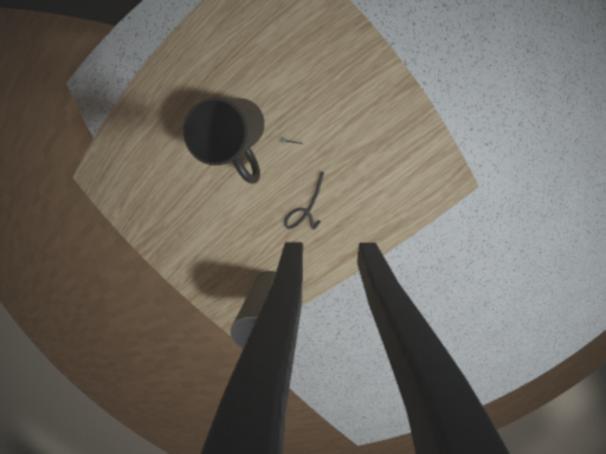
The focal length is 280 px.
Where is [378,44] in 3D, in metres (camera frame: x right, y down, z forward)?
(0.089, -0.218, 0.280)

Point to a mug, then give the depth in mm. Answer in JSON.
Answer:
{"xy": [225, 133], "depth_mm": 334}

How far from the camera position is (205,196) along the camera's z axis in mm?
377

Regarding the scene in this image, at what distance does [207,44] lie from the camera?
28.8 cm

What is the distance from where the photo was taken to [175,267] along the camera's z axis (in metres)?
0.433

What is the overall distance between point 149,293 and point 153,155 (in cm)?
167.3

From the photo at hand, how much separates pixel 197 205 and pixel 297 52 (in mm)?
245

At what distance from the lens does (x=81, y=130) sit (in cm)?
123.3

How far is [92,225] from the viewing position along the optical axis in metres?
1.497

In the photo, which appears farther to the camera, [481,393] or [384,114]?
[481,393]

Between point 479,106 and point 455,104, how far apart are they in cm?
3.9

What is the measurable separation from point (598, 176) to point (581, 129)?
0.113 meters

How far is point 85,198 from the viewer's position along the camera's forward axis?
1417 mm

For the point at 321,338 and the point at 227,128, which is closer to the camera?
the point at 227,128

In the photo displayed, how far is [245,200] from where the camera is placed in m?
0.376

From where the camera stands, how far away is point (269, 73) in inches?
11.98

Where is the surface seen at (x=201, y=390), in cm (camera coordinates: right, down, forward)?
(-92.6, 150.1, 218.0)

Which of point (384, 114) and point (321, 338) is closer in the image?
point (384, 114)
